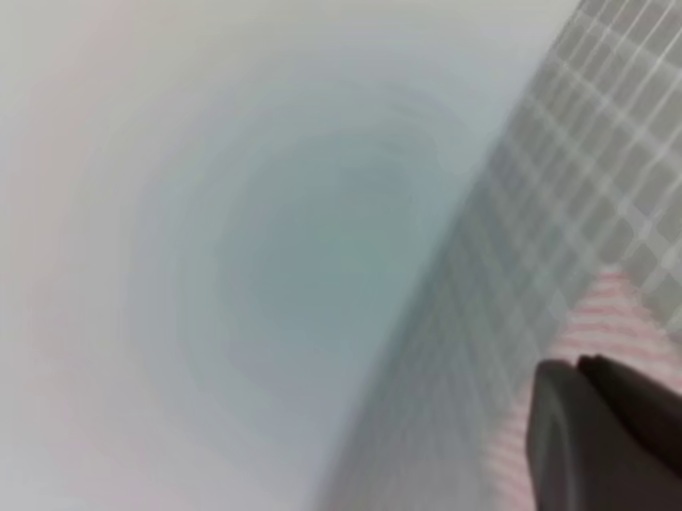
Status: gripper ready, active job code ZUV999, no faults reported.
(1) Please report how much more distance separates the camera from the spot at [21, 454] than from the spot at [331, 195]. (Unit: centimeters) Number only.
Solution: 15.0
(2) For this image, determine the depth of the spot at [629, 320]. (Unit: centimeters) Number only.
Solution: 36.5
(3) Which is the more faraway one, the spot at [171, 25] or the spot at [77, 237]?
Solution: spot at [77, 237]
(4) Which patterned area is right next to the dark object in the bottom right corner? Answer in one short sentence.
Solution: A pink and white striped area is right next to the dark object.
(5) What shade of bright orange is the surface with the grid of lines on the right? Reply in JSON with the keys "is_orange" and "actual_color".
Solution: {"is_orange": false, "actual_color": "gray"}
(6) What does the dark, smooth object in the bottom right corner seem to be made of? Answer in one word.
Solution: Plastic
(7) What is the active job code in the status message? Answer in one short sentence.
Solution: The active job code is ZUV999.
